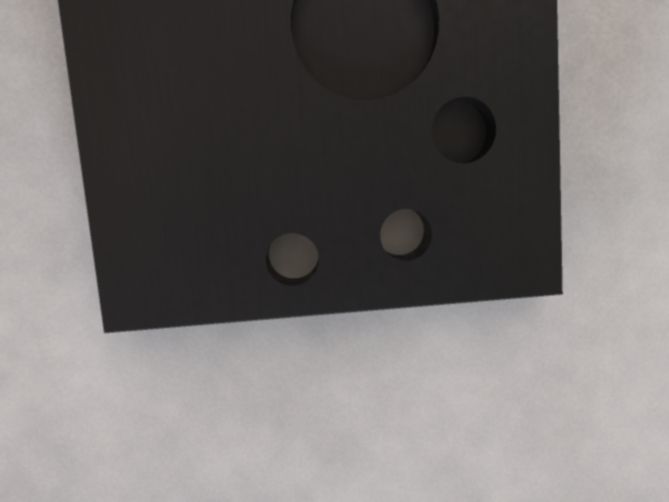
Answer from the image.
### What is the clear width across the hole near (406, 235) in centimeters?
1.2 cm

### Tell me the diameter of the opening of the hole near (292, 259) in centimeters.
1.2 cm

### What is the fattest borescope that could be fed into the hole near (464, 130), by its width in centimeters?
1.5 cm

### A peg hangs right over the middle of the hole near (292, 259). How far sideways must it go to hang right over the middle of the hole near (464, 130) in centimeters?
5.0 cm

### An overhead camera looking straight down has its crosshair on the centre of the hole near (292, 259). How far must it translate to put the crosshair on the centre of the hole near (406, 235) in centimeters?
2.7 cm

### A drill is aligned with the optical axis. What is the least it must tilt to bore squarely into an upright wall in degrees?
82 deg

